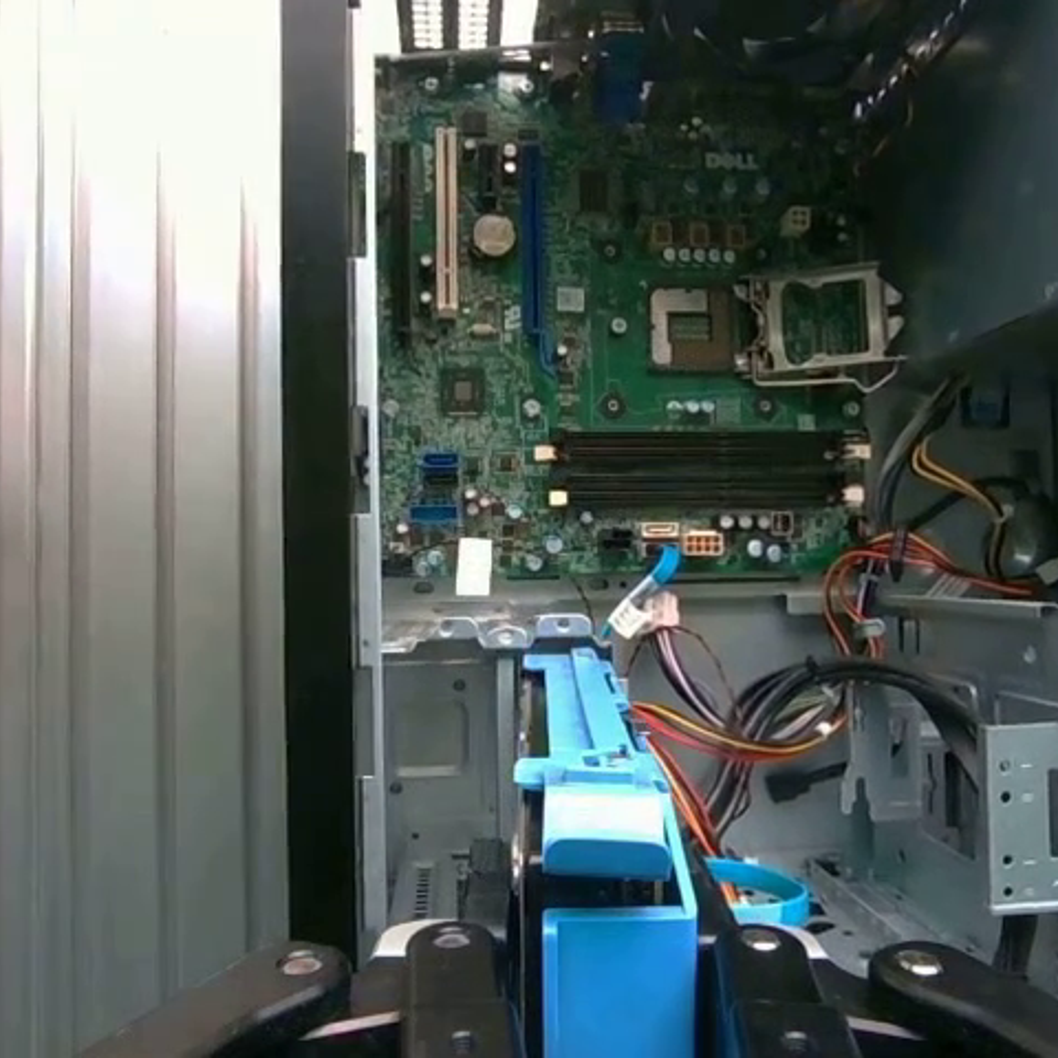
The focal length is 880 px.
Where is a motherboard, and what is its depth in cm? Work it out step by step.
Pixel: (635, 307)
Endpoints: (635, 98), (635, 569)
Size in the image = 569 - 98 = 471 px
Physical size ≈ 22.9 cm
Depth = focal length * physical size / size in the image = 880 * 22.9 / 471 = 42.8 cm
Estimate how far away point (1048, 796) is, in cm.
28.0
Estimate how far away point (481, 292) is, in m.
0.414
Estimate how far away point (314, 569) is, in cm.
24.9
